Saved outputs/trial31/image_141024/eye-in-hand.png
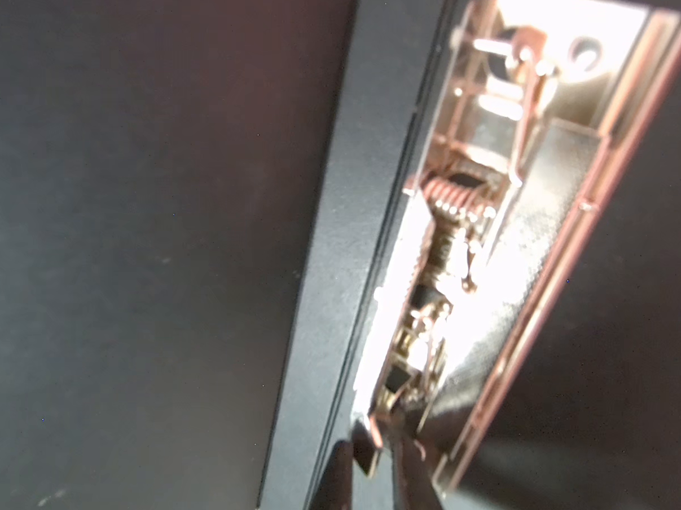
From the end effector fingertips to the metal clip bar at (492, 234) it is 6.2 cm.
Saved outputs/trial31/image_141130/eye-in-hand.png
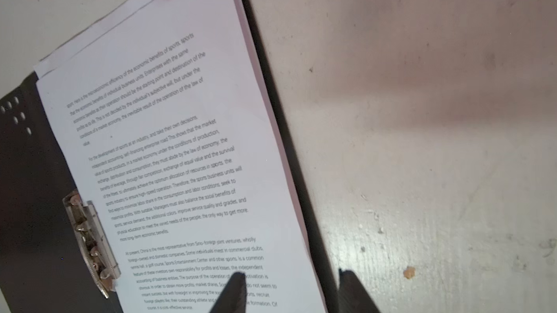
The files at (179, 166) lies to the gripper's left.
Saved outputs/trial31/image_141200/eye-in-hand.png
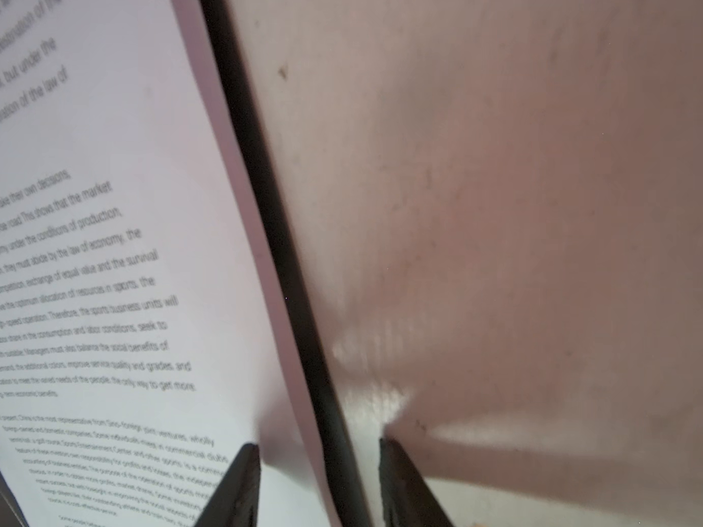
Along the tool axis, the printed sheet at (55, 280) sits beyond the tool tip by 3.5 cm.
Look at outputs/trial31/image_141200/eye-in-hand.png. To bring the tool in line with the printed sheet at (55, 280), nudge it left.
